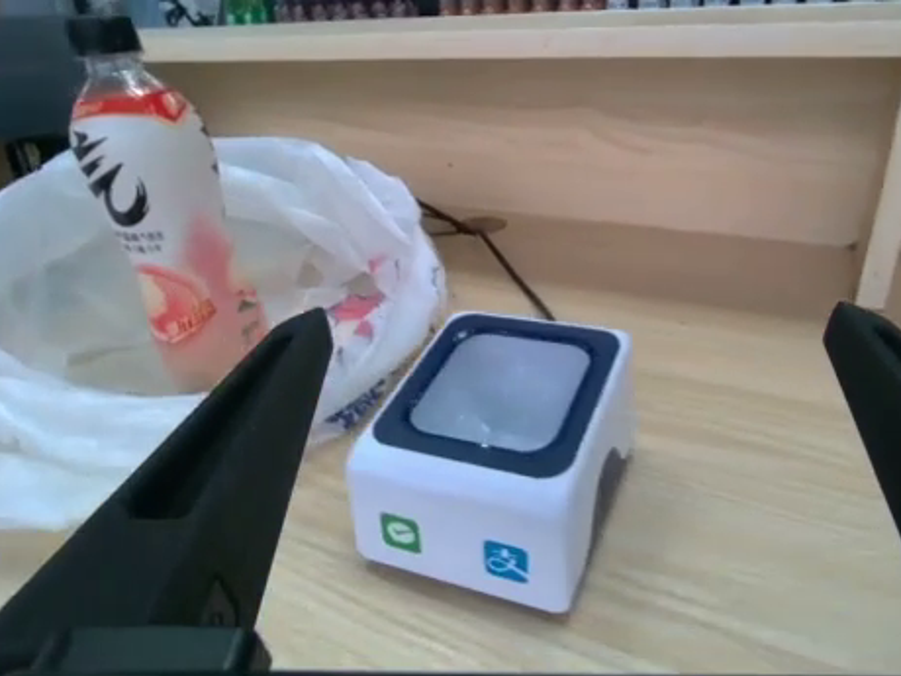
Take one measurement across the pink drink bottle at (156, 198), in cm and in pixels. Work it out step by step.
Real span ≈ 6.0 cm
Edges: (110, 218), (218, 172)
Apparent span = √((218 - 110)² + (218 - 172)²) = 117 px
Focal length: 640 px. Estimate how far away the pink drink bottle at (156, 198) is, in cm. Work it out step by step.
Distance = focal length × real span / apparent span = 640 × 6.0 / 117 = 32.8 cm
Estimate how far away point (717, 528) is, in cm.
28.2
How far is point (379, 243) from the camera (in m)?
0.463
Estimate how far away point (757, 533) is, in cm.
27.9
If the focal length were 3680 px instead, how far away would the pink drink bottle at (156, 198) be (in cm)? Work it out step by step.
Distance = focal length × real span / apparent span = 3680 × 6.0 / 117 = 188.7 cm
